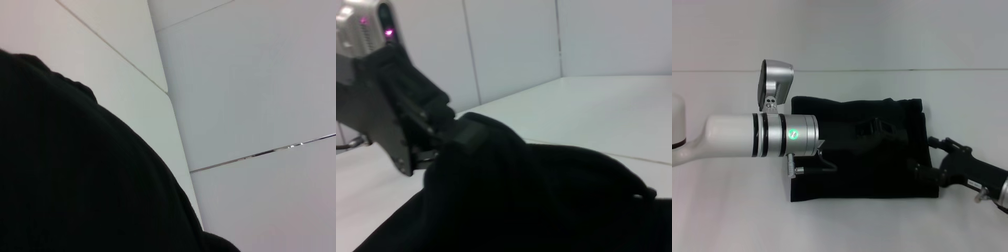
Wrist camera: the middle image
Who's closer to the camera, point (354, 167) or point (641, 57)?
Point (354, 167) is closer.
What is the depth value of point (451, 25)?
Around 916 millimetres.
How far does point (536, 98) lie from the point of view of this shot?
I'd say 967 millimetres.
